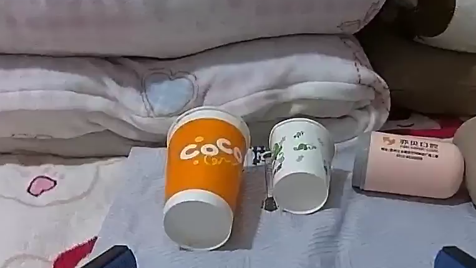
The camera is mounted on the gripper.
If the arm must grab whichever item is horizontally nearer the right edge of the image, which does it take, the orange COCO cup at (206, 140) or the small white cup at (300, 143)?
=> the small white cup
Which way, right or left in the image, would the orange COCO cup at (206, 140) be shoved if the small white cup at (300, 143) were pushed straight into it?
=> left
